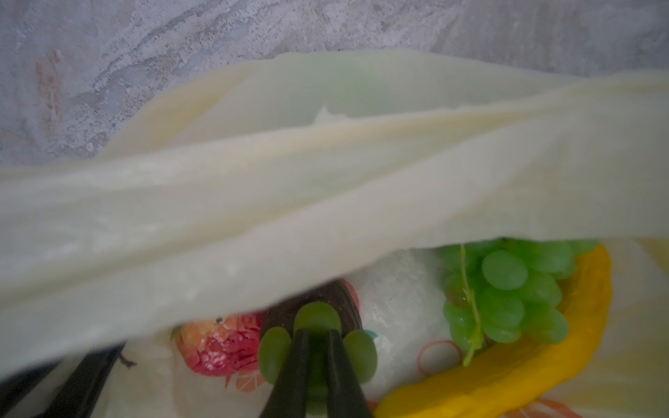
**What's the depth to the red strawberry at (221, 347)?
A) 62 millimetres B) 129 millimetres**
B

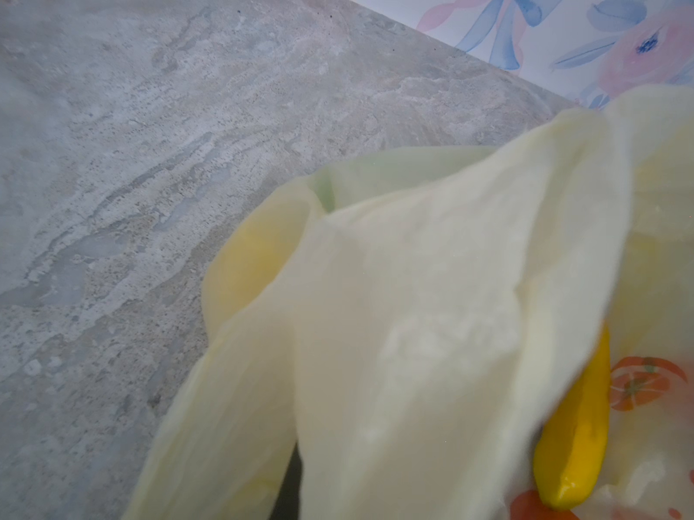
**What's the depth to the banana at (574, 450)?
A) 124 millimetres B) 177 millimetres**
B

